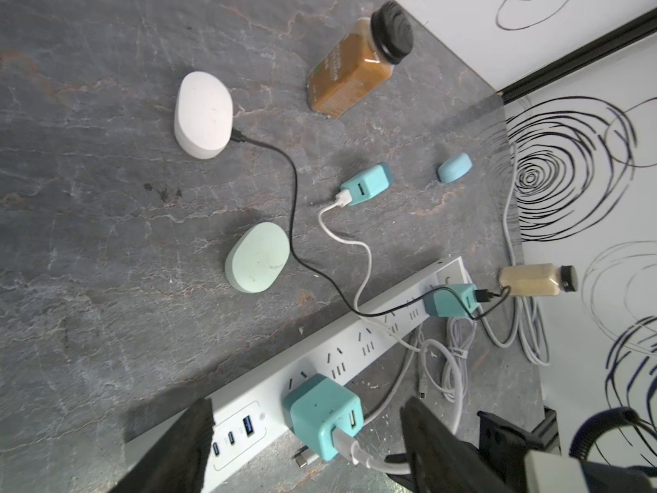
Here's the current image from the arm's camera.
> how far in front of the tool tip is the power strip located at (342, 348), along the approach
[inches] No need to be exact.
5
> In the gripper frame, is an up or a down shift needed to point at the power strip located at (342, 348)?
down
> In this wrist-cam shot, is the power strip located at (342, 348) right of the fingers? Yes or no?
Yes
